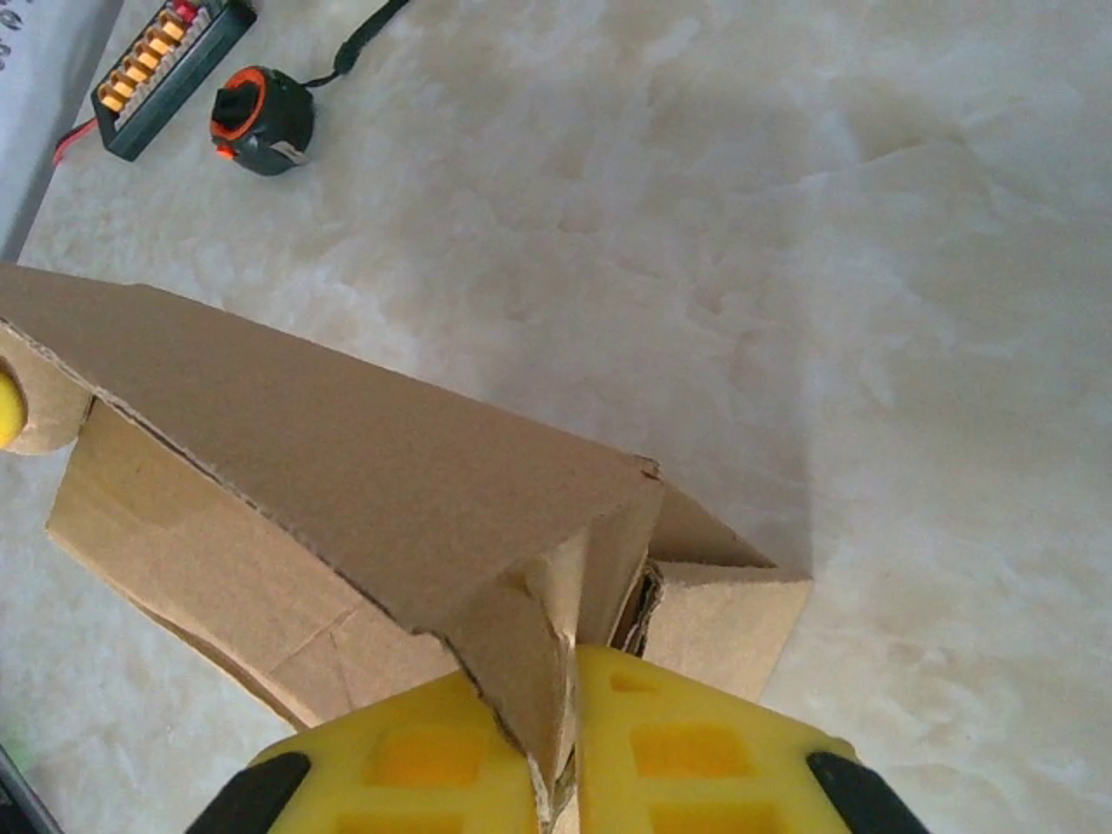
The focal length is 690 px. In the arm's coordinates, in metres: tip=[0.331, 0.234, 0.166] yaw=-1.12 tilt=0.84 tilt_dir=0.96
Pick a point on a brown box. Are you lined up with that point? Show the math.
Brown box: pixel (344, 529)
Going straight down, the gripper lands at: (767, 639)
Error right in the picture ≈ -0.007 m
Error up in the picture ≈ 0.018 m
Picture right, in the arm's axes = (cos(yaw), sin(yaw)) = (cos(-1.12), sin(-1.12)) = (0.436, -0.900)
Picture up, in the arm's axes = (-sin(yaw), cos(yaw)) = (0.900, 0.436)
Move = error right * picture right + error up * picture up = -0.007 * (0.436, -0.900) + 0.018 * (0.900, 0.436) = (0.013, 0.014) m
Target = tip + move = (0.331, 0.234) + (0.013, 0.014) = (0.344, 0.248) m
Length of the move = sqrt(0.013^2 + 0.014^2) = 0.019 m
Lined up (within 0.02 m)? 0.019 < 0.02, so yes
